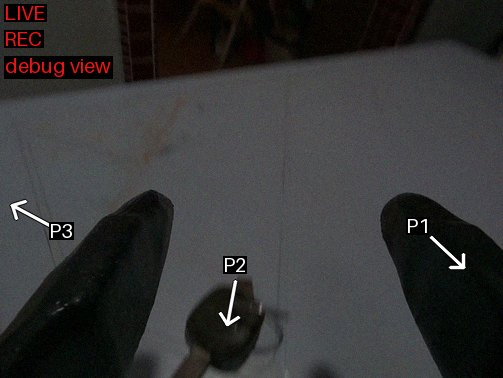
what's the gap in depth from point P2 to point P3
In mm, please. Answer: Approximately 43 mm.
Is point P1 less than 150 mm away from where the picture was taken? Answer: Yep.
